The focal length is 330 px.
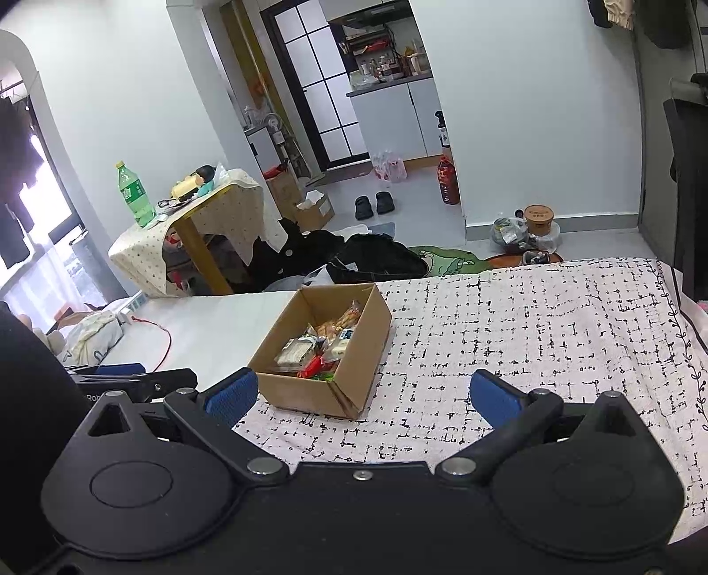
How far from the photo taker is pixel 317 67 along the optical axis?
8.726 feet

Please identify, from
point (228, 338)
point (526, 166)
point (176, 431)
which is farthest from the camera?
point (526, 166)

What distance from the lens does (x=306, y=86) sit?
111.58 inches

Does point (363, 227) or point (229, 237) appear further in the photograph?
point (363, 227)

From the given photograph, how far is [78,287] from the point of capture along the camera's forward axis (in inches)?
79.53

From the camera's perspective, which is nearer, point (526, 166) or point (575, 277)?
point (575, 277)

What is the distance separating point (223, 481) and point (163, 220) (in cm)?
100.9

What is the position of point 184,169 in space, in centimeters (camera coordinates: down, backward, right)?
(-70.7, -162.2, -103.2)

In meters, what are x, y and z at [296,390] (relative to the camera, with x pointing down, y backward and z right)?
(0.136, -0.437, -0.091)

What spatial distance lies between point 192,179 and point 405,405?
1103mm

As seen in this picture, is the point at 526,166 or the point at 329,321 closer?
the point at 329,321

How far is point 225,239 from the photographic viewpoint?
1.708 metres

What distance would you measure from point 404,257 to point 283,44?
109.44 inches

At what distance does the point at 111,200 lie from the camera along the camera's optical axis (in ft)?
4.403

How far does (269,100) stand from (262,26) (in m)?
0.846

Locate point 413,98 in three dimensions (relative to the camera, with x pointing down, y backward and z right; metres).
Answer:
(-1.498, -2.232, 0.394)

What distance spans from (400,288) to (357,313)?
5.36 inches

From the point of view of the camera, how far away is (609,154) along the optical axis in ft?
3.511

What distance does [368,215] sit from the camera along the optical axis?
2.100m

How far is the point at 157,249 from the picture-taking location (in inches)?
31.37

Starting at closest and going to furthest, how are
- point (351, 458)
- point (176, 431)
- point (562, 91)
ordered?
point (176, 431) → point (351, 458) → point (562, 91)

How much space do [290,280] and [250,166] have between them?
2.624 ft

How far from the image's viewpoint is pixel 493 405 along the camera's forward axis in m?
0.104
